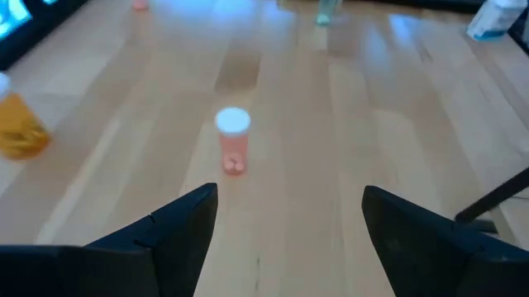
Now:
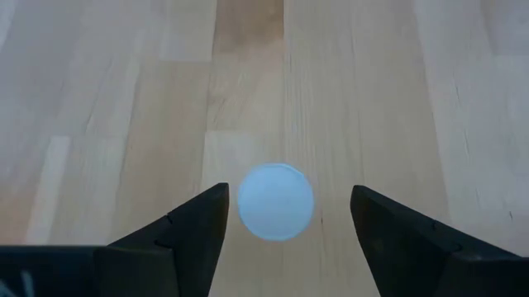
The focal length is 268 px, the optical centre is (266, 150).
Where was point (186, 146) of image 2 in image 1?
[189, 131]
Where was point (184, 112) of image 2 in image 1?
[192, 115]
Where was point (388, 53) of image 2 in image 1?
[312, 101]
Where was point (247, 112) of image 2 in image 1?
hidden
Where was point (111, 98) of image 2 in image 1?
[151, 104]
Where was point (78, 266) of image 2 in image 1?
on the gripper
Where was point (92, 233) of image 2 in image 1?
[124, 166]
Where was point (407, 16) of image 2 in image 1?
[325, 87]
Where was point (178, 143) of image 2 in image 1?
[185, 129]
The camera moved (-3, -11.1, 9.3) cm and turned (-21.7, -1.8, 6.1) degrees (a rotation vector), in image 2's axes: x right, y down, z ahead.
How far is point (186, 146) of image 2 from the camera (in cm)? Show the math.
In image 1: (189, 131)
Lens distortion: small
With the camera's turn undone = (189, 131) rotated by (21.7, 1.8, -6.1) degrees = (183, 31)
Parallax in y = 31 - 146 = -115 px
Pixels from centre = 31 - 150 = -119 px
Depth = (focal length * move down - pixels from centre * move ahead) / parallax = (268 * (-11.1) - (-119) * 9.3) / (-115) = (-2974.8 - (-1106.7)) / (-115) = -1868.1 / (-115) = 16.2 cm
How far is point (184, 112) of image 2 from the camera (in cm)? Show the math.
In image 1: (192, 115)
Lens distortion: small
With the camera's turn undone = (192, 115) rotated by (21.7, 1.8, -6.1) degrees = (183, 11)
Parallax in y = 11 - 112 = -101 px
Pixels from centre = 11 - 150 = -139 px
Depth = (focal length * move down - pixels from centre * move ahead) / parallax = (268 * (-11.1) - (-139) * 9.3) / (-101) = (-2974.8 - (-1292.7)) / (-101) = -1682.1 / (-101) = 16.7 cm
